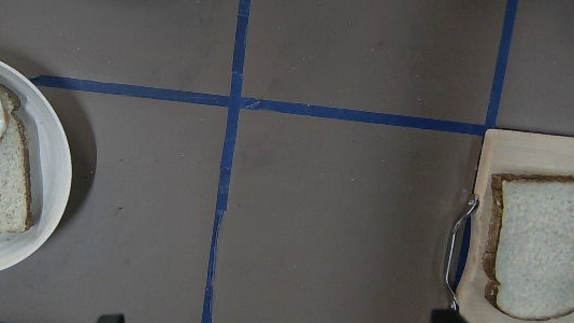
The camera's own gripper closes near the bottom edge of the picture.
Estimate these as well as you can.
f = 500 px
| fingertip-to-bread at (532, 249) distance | 39.4 centimeters |
